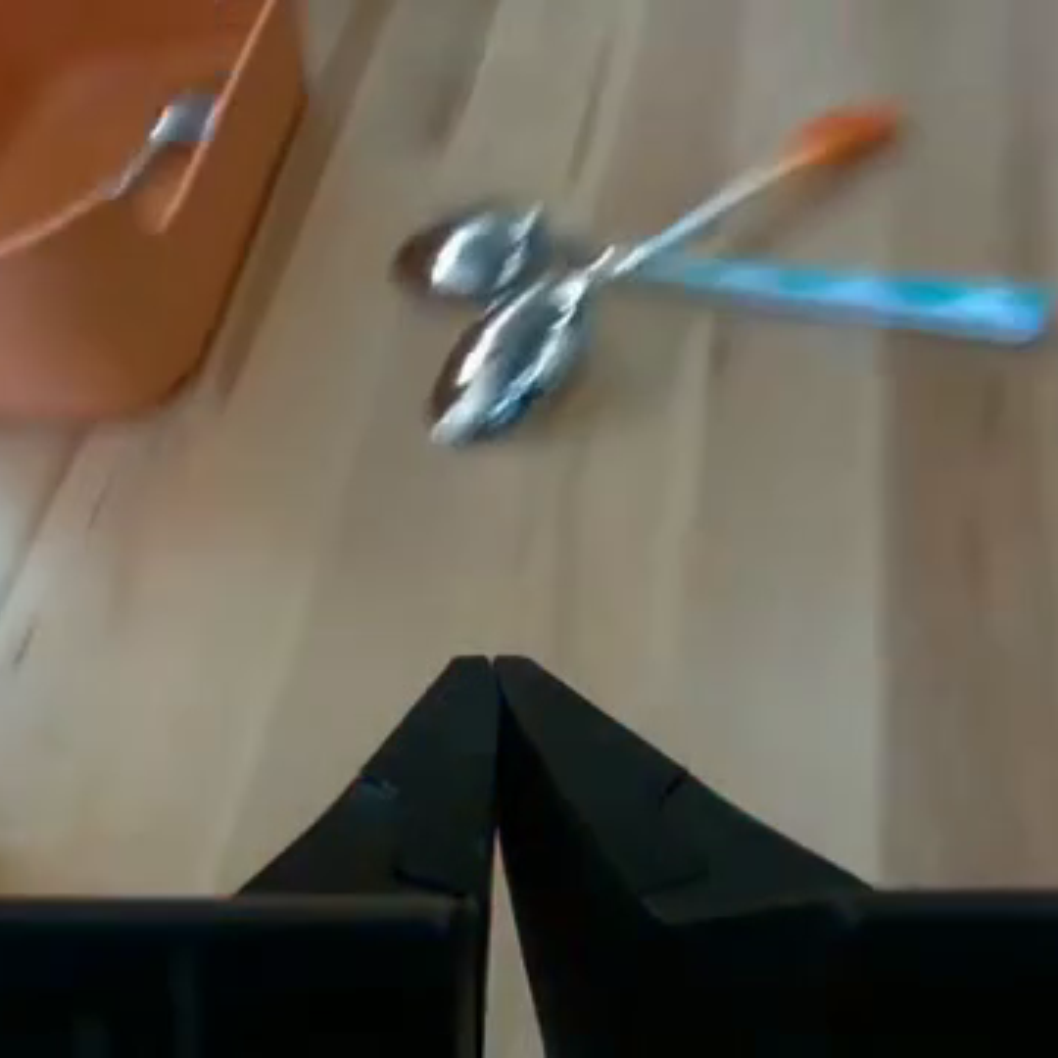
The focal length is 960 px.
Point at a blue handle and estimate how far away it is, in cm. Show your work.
Location: (994, 310)
Edge pixels: (649, 263), (1048, 318)
Apparent size = sqrt((1048 - 649)^2 + (318 - 263)^2) = 403 px
Physical size: about 10.0 cm
Depth = focal length * physical size / apparent size = 960 * 10.0 / 403 = 23.8 cm
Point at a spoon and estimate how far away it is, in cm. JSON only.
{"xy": [509, 362], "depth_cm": 25.8}
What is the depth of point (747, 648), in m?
0.21
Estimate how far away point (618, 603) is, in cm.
22.4
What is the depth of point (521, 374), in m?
0.26
